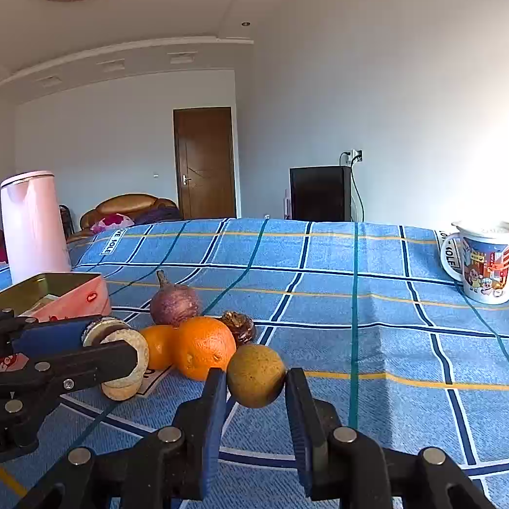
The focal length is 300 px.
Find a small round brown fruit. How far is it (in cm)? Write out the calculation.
Location: (256, 369)
Endpoints: (248, 407), (261, 344)
Apparent size = sqrt((261 - 248)**2 + (407 - 344)**2) = 64 px
Physical size ~ 2.6 cm
Depth = focal length * physical size / apparent size = 300 * 2.6 / 64 = 12.2 cm
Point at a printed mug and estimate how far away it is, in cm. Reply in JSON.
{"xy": [478, 257], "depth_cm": 28.8}
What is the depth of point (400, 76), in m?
1.050
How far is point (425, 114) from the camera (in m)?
1.005
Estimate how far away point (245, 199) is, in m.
4.230
